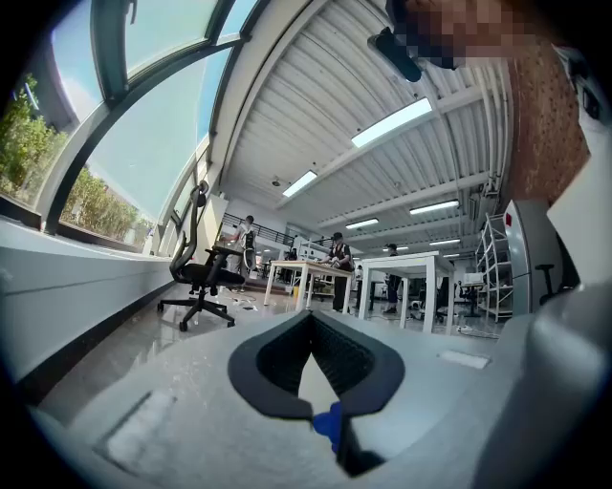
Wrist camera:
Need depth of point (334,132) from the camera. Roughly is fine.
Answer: about 2.0 m
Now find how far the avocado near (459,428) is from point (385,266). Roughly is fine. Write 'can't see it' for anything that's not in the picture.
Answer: can't see it
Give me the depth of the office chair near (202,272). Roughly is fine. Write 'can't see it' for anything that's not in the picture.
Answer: about 0.9 m
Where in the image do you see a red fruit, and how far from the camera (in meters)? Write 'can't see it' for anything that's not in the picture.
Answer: can't see it
